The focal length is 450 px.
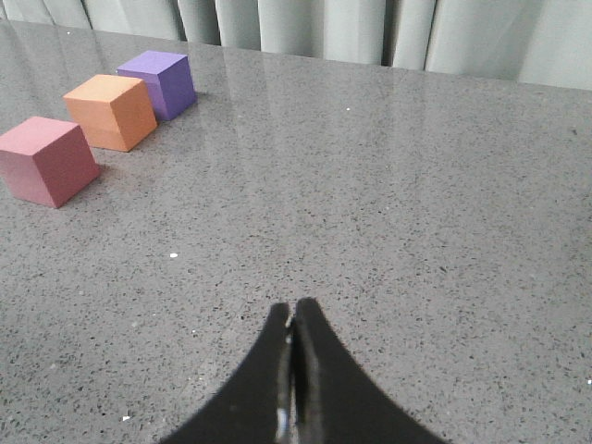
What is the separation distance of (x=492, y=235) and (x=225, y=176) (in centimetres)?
25.1

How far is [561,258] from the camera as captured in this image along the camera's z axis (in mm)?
345

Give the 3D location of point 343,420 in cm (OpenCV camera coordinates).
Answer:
(0.7, 3.0, 6.6)

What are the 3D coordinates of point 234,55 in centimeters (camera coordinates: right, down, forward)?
(-9.1, -24.2, 70.9)

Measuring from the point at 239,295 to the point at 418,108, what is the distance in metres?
0.332

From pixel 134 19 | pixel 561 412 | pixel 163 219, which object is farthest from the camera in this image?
pixel 134 19

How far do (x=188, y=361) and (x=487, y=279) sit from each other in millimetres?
217

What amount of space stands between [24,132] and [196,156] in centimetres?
15.9

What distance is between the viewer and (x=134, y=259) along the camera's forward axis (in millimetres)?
373

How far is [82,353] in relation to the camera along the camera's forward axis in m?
0.306

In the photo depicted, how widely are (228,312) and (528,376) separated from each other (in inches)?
7.70

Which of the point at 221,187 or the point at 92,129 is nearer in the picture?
the point at 221,187

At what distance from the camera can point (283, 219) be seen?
40.0cm

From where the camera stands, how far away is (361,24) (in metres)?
0.626

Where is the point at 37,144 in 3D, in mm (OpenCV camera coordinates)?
(-228, -59, 410)

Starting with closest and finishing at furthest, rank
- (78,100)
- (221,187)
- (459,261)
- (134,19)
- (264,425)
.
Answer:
(264,425) < (459,261) < (221,187) < (78,100) < (134,19)

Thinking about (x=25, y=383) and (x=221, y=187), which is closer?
(x=25, y=383)

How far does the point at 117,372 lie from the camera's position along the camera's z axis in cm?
29.4

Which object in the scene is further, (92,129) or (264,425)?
(92,129)

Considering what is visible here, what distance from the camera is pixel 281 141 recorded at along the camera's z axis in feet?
1.652

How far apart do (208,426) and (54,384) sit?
276 millimetres

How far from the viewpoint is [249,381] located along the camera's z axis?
0.078 meters

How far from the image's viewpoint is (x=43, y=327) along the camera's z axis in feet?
1.066
